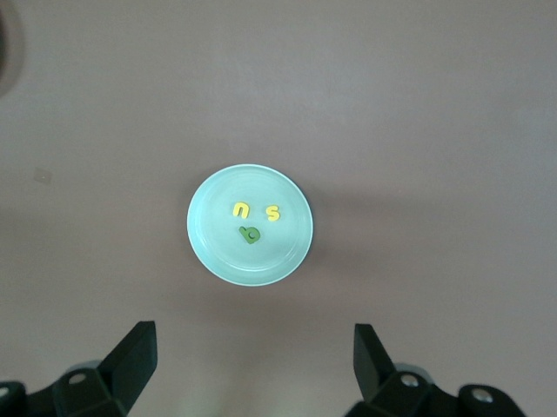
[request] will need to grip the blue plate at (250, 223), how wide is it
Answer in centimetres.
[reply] 19.7 cm wide.
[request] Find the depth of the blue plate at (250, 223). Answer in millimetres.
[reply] About 547 mm from the camera.
